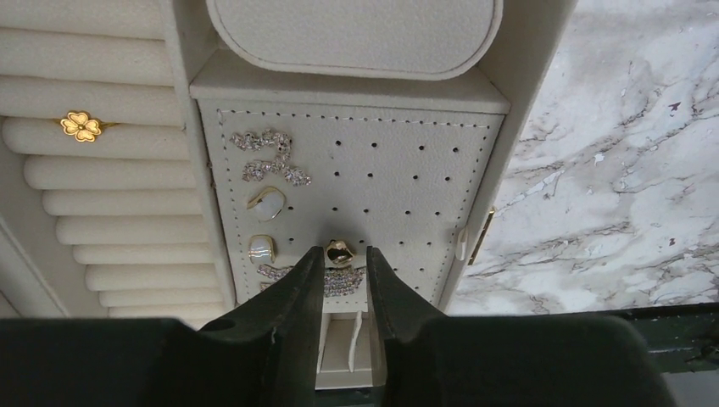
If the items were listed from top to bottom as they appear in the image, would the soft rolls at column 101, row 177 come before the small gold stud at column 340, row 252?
Yes.
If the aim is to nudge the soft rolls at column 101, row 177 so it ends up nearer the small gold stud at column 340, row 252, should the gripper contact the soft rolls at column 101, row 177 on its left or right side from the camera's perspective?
Left.
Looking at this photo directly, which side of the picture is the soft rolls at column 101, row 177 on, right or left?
Left.
